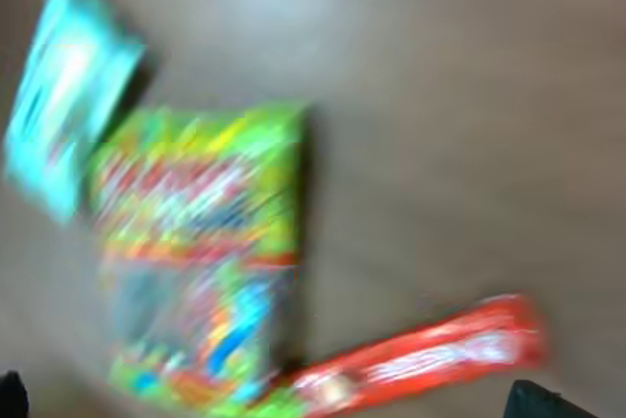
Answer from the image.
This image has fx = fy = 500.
Prompt: Sweeping your eyes across this photo in one direction, from which side, right or left, should you start so that the red stick pack at column 423, row 360 is seen before the teal packet at column 72, row 92? Format: JSON
Response: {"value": "right"}

Prompt: If the red stick pack at column 423, row 360 started tipping sideways toward the teal packet at column 72, row 92, which side of the red stick pack at column 423, row 360, left or right as the camera sees it, would need a brace? Format: JSON
Response: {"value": "left"}

Prompt: Taking the top-left corner as the origin, which would have the maximum y pixel coordinate, the teal packet at column 72, row 92 or the red stick pack at column 423, row 360? Format: JSON
Response: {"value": "the red stick pack"}

Prompt: If this photo were rotated a quarter turn anticlockwise, which part would the Haribo bag at column 201, row 254 end up in, bottom or top? Format: JSON
Response: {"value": "bottom"}

